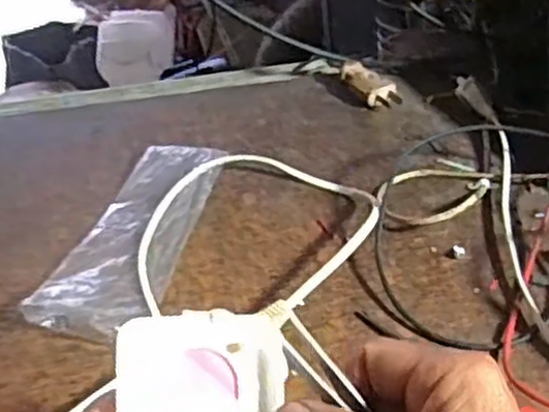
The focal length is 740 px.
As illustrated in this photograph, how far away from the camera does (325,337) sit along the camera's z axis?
0.422m

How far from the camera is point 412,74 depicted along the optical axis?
651 mm

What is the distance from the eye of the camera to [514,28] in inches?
22.87

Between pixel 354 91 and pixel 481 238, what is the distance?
0.191 meters

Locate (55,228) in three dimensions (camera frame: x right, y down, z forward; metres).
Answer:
(-0.138, 0.016, 0.525)

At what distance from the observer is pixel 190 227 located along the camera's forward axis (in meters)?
0.508

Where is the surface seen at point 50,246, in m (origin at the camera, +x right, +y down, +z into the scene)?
(-0.137, 0.027, 0.510)

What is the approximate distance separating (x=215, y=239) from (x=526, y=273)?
0.202m

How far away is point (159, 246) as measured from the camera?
1.621ft

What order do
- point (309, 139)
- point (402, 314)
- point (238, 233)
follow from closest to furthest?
point (402, 314) → point (238, 233) → point (309, 139)

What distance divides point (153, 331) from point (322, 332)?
155 millimetres

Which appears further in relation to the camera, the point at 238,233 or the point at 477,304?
the point at 238,233

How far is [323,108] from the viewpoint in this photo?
1.997 feet

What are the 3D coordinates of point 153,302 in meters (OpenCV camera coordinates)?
(-0.068, 0.057, 0.457)

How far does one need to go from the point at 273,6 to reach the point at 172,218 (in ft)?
5.086

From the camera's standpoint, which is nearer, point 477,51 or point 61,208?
point 61,208

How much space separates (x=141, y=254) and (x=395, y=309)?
0.538ft

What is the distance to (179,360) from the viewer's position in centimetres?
29.4

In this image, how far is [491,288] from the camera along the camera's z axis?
438 mm

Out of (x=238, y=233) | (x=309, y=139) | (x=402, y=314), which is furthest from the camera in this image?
(x=309, y=139)

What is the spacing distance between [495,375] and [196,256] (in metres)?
0.262

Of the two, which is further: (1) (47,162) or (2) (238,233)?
(1) (47,162)

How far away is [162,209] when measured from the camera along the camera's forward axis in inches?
20.48
